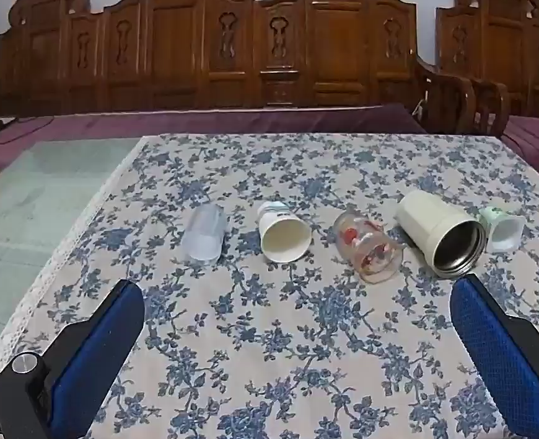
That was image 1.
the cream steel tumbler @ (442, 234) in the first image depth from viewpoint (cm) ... 45
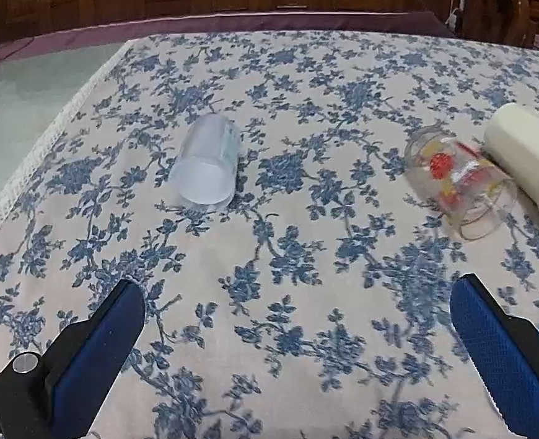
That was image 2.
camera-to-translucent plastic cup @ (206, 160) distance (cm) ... 32
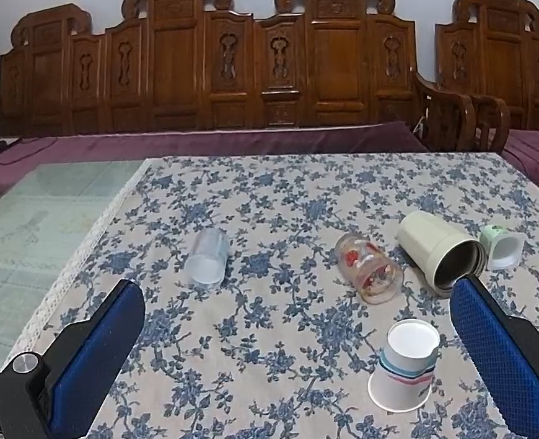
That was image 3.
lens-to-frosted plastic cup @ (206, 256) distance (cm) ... 53
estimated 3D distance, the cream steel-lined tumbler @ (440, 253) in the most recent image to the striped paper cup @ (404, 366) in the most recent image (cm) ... 19
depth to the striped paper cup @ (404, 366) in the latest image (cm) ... 33
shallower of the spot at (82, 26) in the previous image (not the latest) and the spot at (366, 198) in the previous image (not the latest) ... spot at (366, 198) in the previous image (not the latest)
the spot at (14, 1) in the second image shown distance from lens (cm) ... 122
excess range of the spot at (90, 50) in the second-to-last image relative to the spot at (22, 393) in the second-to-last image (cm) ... 64
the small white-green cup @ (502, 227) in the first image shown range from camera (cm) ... 52
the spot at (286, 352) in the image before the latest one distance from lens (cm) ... 25
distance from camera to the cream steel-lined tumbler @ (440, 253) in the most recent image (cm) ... 46
